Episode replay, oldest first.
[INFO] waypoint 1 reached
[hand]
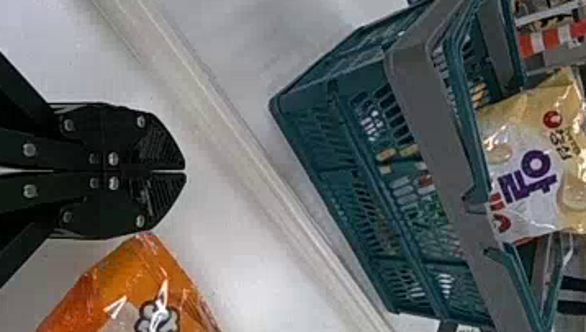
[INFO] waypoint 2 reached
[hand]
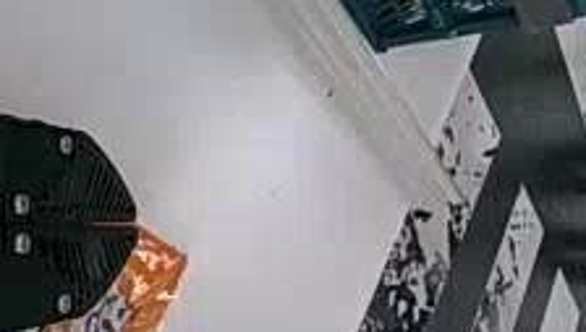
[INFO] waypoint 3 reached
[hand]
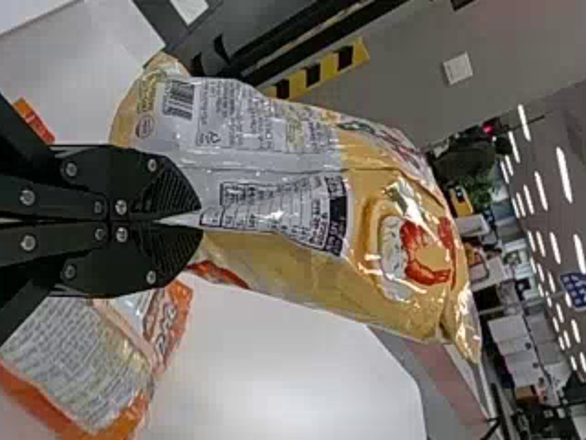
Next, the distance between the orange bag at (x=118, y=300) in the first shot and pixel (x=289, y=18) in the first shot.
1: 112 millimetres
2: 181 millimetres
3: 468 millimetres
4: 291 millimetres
4: 291 millimetres
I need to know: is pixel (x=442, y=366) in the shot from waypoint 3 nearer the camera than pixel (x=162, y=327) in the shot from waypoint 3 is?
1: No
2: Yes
1: No
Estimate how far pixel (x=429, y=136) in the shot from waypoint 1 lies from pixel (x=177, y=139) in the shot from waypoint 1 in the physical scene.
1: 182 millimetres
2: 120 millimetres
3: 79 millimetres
1: 182 millimetres
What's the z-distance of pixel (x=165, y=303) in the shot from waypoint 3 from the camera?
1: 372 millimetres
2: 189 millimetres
1: 372 millimetres
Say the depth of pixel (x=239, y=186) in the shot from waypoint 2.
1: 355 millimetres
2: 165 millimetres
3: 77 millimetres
1: 355 millimetres
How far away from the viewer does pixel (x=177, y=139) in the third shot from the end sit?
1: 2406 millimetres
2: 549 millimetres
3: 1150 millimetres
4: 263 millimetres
4: 263 millimetres
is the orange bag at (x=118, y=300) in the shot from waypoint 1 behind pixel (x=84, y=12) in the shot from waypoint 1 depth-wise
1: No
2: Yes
1: No
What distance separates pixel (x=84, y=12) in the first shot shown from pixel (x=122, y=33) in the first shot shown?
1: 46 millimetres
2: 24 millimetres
2: 24 millimetres
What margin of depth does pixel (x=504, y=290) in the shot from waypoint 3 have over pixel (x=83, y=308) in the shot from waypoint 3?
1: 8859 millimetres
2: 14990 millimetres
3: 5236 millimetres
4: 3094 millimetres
1: 8859 millimetres
